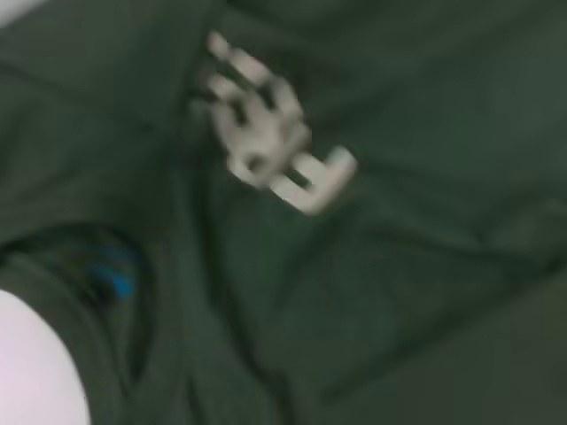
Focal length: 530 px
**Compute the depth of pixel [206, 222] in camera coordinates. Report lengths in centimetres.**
~34.0 centimetres

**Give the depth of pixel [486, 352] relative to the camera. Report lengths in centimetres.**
~28.1 centimetres

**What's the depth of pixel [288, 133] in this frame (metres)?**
~0.349 metres

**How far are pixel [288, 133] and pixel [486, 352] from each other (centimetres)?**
~17.5 centimetres

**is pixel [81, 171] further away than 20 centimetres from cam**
Yes

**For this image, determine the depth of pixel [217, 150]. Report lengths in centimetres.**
~35.1 centimetres

